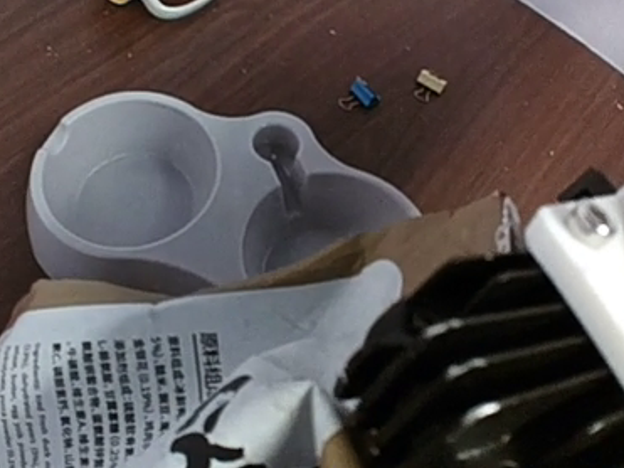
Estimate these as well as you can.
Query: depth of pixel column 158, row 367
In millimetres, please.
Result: I'd say 126 millimetres.
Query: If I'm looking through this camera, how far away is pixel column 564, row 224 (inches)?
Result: 2.8 inches from the camera.
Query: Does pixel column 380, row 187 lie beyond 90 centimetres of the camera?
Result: no
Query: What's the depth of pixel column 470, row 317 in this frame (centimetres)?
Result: 6.0 centimetres.
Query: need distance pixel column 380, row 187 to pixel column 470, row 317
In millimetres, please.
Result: Just about 332 millimetres.
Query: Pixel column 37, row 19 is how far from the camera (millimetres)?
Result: Approximately 487 millimetres.
